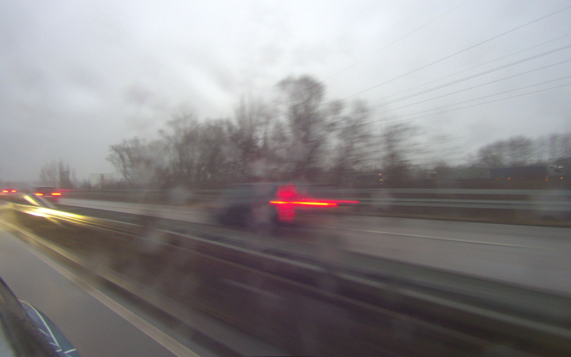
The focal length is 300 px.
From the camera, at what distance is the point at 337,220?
6540mm

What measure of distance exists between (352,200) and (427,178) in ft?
39.5

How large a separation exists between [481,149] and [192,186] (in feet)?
83.4

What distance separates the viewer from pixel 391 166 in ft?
54.6

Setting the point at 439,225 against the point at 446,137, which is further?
the point at 446,137

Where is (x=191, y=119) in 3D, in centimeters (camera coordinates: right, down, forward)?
(-1560, -979, 5140)

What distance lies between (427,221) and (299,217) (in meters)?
7.46

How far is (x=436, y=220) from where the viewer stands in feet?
38.0

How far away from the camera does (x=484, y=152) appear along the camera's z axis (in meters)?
14.7

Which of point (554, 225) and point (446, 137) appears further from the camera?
point (446, 137)

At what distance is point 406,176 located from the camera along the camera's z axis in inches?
643

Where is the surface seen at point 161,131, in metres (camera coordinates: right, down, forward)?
(-20.62, -7.64, 51.19)

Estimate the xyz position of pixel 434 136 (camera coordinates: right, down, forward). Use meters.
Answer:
(8.65, -2.25, 16.77)

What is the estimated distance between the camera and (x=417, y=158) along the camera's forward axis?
1612cm

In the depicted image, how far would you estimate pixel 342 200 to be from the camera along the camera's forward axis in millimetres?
6596

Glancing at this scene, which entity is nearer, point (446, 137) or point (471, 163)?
point (471, 163)

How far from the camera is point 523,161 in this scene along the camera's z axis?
71.2 feet

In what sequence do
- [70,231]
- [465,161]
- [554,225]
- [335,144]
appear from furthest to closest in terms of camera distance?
1. [335,144]
2. [465,161]
3. [554,225]
4. [70,231]

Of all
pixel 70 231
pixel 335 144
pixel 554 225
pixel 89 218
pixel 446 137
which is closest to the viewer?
pixel 89 218

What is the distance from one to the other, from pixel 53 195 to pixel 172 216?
51.4ft

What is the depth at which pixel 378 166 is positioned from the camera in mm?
17927

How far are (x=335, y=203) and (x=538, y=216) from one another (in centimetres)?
894

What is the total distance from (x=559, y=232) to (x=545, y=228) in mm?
371
